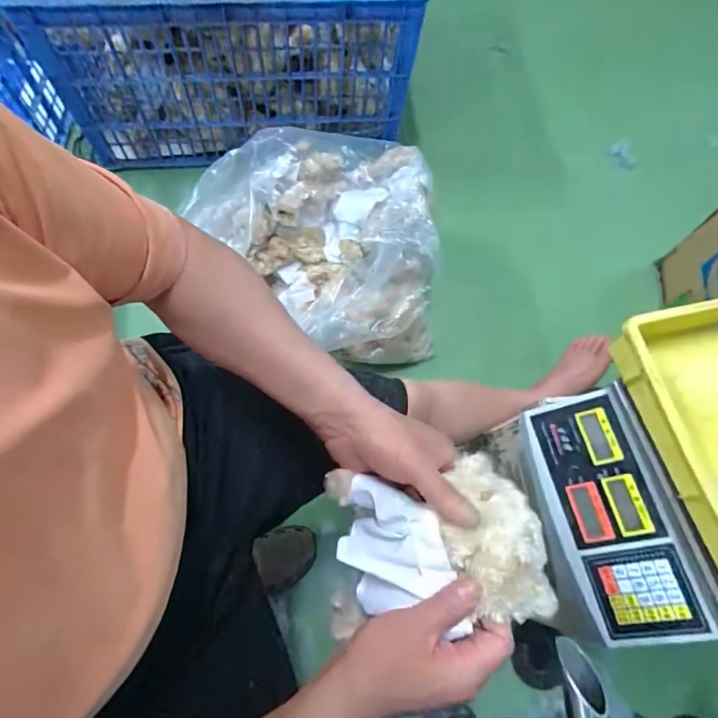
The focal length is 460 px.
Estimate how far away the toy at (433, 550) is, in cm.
36.8
